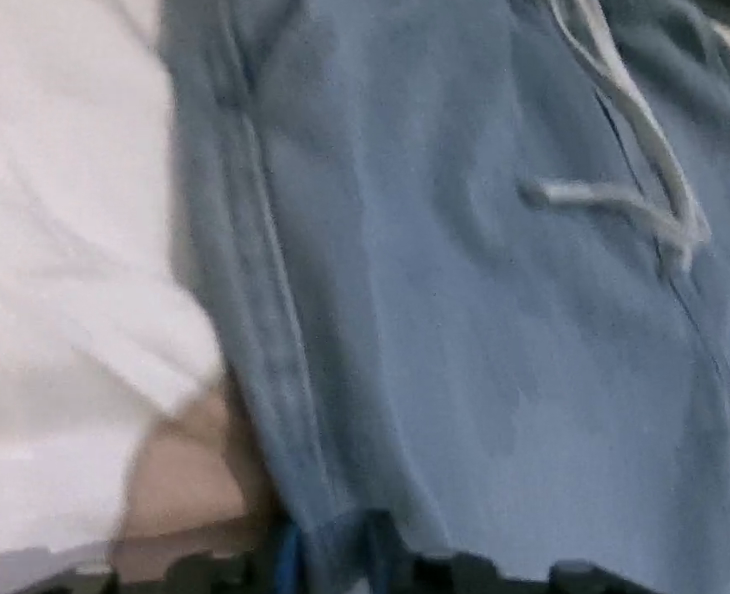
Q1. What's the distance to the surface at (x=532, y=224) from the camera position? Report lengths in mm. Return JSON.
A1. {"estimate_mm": 227}

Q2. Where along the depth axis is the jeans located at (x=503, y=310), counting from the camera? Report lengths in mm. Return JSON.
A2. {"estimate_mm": 207}

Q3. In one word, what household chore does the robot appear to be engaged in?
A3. Laundry

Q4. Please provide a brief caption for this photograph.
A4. Blue drawstring garment beside white fabric

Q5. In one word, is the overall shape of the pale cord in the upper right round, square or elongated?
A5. Elongated

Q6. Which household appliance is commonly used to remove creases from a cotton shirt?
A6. A clothes iron

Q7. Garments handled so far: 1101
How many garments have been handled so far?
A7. The number of garments handled so far is 1101.

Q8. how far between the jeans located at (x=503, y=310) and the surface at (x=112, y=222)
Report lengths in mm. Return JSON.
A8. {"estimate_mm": 129}

